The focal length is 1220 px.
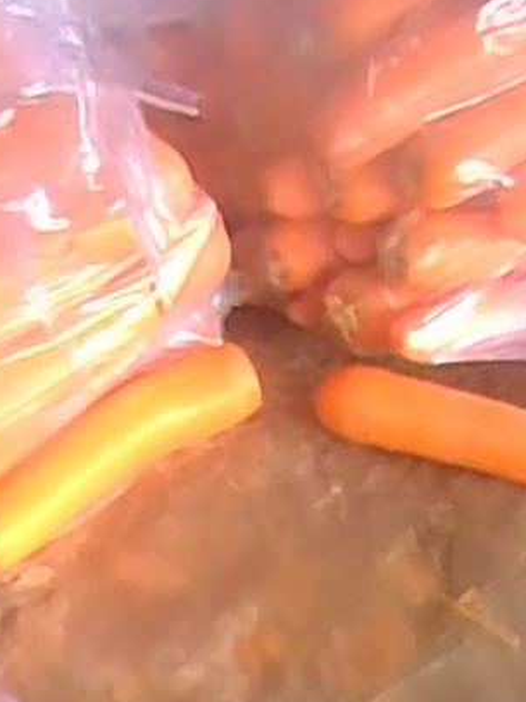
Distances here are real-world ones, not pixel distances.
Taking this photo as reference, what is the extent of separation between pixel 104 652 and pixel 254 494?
0.138 meters

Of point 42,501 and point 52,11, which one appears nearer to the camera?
point 52,11

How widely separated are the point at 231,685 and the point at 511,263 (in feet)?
0.996

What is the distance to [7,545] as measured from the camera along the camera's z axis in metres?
0.658

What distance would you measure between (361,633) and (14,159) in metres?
0.282

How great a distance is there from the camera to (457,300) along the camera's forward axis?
73.5 cm

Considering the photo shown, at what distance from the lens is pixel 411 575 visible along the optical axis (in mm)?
653

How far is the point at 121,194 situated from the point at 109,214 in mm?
11

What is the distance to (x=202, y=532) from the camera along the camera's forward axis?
0.687 metres

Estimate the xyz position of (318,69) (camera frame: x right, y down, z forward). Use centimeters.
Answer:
(3.3, -15.8, 73.1)

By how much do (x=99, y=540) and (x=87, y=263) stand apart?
164 mm

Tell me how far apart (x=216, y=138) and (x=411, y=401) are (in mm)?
219

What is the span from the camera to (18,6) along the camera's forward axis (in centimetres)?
53.4

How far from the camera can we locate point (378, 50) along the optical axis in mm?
700

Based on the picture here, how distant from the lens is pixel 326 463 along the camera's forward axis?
0.726 m

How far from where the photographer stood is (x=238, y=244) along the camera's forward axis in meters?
0.784

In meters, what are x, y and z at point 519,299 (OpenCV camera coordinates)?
(0.159, -0.032, 0.755)

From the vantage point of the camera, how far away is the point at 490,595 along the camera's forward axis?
2.070 ft

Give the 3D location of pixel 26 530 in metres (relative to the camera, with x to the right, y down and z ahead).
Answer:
(-0.127, 0.098, 0.669)
